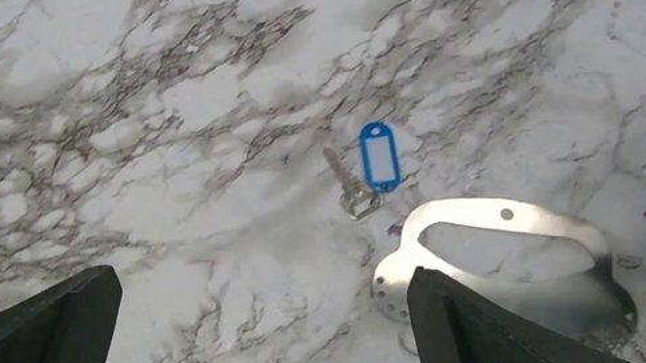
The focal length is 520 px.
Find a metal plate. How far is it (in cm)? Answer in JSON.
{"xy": [582, 306], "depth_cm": 30.5}
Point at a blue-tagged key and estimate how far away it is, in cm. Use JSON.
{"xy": [378, 146], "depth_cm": 34.2}
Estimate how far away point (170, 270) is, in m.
0.344
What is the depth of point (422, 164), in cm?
33.8
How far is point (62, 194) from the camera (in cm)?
36.8
